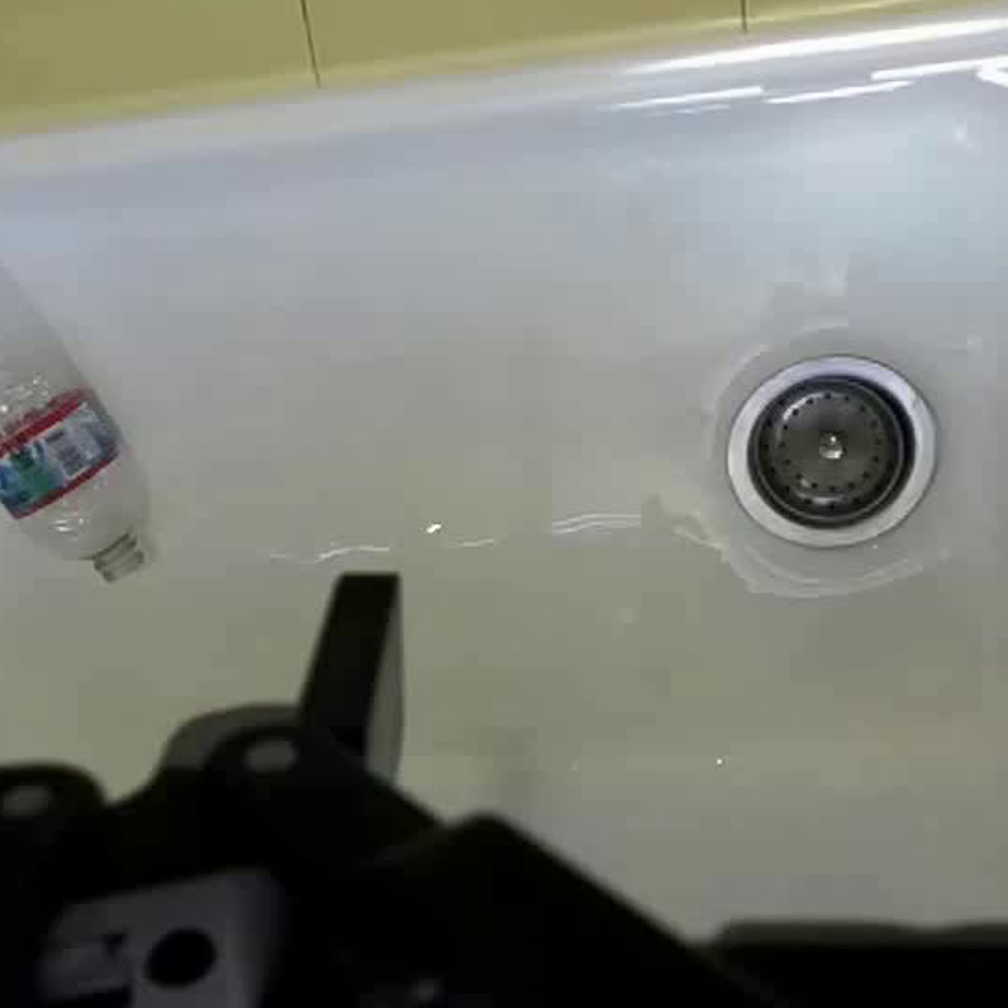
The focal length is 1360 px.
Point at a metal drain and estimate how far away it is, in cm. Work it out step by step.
Position in the image: (834, 430)
Opposite edges: (727, 451), (932, 451)
Apparent size = 932 - 727 = 205 px
Actual size: about 10.7 cm
Depth = focal length * actual size / apparent size = 1360 * 10.7 / 205 = 71.0 cm
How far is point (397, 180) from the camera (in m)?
0.667
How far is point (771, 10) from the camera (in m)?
0.481
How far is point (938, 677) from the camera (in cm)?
75.8
